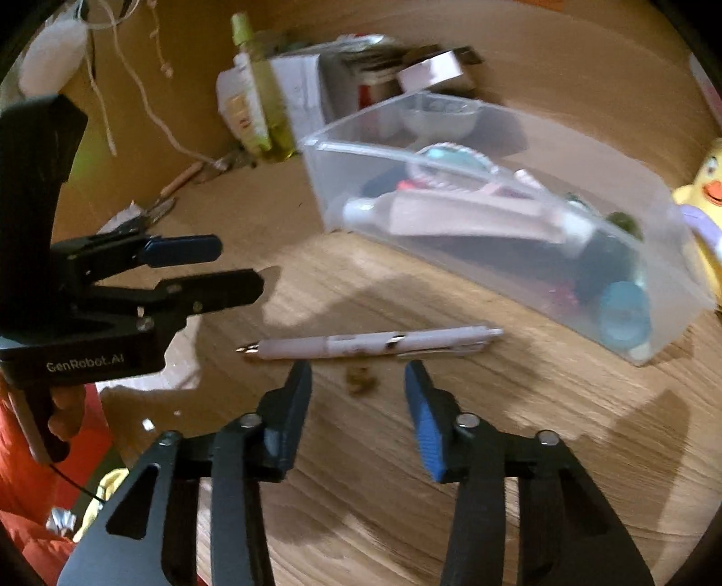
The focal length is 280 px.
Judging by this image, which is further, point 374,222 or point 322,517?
point 374,222

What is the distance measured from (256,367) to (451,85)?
0.335 meters

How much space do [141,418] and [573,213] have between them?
264 millimetres

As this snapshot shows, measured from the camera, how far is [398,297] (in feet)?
0.541

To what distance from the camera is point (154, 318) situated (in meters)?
0.086

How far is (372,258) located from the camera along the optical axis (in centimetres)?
18.8

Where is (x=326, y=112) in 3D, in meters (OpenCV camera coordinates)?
(-0.031, -0.199, 0.248)

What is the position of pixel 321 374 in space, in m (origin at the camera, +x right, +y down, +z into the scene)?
(-0.018, 0.039, 0.140)

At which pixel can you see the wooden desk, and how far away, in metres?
(539, 423), 0.105 metres

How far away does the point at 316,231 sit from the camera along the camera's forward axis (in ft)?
0.707

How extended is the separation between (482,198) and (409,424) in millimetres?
111

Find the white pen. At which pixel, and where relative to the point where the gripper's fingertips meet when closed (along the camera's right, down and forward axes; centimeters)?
[369, 344], offset (0.6, -1.4, 0.9)

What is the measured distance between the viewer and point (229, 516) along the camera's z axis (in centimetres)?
4.1

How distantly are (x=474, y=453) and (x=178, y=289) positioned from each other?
0.124 metres

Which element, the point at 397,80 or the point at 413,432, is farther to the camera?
the point at 397,80

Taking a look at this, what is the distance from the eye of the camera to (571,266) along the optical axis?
4.13 inches

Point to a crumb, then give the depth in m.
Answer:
(361, 381), 0.134 m

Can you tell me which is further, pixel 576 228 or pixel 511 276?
pixel 511 276

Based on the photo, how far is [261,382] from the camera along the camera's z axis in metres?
0.141

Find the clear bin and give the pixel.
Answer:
(676, 252)

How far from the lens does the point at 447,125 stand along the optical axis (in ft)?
0.748
